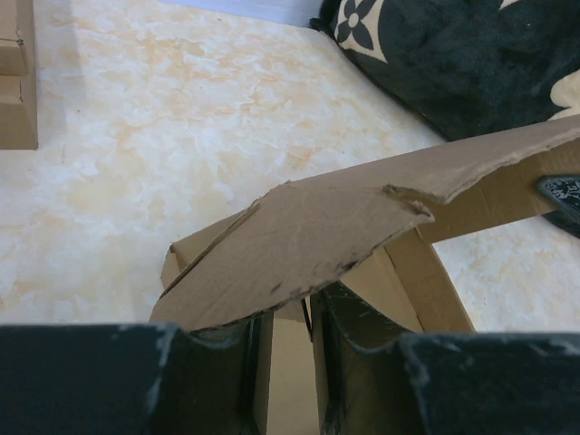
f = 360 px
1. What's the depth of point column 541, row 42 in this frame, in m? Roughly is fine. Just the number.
0.42
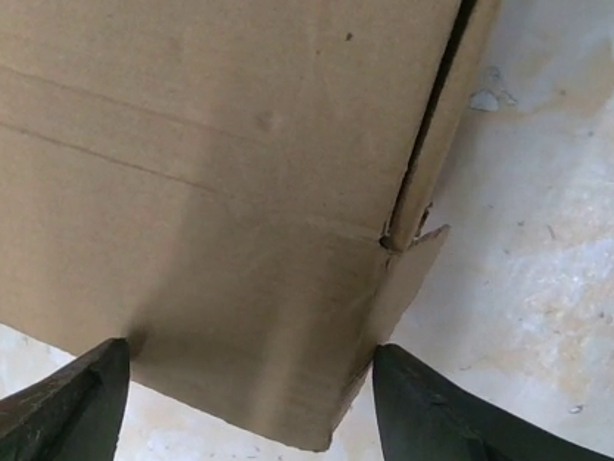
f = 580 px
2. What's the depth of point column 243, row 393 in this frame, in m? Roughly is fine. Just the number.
0.14
